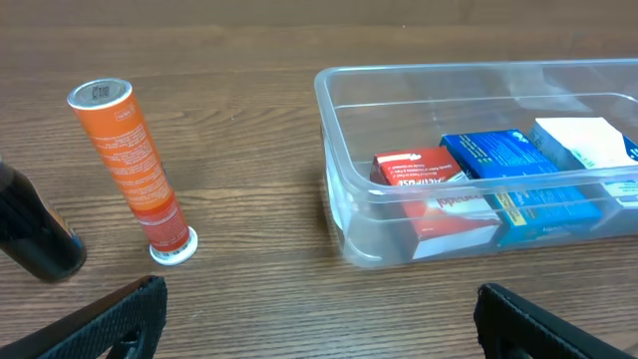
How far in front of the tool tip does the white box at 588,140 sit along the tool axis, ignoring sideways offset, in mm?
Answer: 208 mm
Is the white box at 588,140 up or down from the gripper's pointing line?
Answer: down
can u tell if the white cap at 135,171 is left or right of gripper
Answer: left
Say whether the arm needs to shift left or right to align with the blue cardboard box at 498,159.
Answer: right
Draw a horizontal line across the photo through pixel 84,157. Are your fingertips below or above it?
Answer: below
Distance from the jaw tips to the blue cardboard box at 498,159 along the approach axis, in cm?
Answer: 19.2 cm
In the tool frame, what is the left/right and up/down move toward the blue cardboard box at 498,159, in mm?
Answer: 156 mm right, 35 mm down
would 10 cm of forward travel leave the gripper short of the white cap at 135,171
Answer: nope
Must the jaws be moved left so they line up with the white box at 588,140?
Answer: nope
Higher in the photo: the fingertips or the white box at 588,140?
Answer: the white box at 588,140
